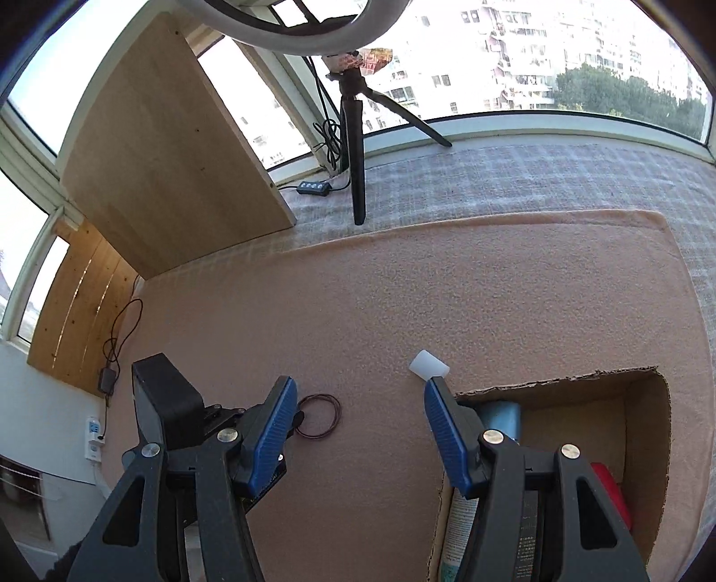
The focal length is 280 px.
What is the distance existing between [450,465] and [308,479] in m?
0.207

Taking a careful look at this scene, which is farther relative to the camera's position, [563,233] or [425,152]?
[425,152]

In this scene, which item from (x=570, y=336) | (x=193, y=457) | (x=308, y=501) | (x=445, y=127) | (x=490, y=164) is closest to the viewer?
(x=193, y=457)

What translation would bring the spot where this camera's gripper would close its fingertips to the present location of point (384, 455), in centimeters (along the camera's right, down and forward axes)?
(2.1, 8.8, 8.7)

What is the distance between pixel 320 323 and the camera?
301 mm

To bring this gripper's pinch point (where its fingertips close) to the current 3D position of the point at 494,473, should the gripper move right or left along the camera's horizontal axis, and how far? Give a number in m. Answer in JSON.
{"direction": "right", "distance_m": 0.035}

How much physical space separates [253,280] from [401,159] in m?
0.288

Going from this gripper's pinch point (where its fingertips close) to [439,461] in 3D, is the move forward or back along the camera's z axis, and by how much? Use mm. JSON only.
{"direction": "forward", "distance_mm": 67}

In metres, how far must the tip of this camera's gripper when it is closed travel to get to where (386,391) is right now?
0.119

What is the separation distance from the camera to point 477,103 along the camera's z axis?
317 mm

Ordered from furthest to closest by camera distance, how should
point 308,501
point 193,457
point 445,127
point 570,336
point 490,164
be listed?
point 445,127
point 490,164
point 308,501
point 570,336
point 193,457

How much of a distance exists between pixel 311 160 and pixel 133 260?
1.751 feet

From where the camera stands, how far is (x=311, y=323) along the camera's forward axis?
0.306m

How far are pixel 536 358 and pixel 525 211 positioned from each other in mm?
171

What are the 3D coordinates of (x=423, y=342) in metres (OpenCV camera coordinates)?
(0.058, 0.028, 0.247)

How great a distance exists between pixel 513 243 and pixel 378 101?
0.229 metres

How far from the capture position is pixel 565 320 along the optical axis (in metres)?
0.199

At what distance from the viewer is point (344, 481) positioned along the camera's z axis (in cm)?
21.7

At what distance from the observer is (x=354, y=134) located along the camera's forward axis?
0.895 ft

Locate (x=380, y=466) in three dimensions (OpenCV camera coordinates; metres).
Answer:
(0.018, 0.134, 0.213)

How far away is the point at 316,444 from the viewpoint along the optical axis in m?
0.243

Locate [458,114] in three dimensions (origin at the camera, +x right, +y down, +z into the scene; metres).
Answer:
(0.160, -0.318, 0.344)

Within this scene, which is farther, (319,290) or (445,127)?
(445,127)

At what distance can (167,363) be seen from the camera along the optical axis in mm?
154

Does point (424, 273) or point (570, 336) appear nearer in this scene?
point (570, 336)

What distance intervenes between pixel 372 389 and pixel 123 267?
2.699ft

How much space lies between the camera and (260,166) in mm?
324
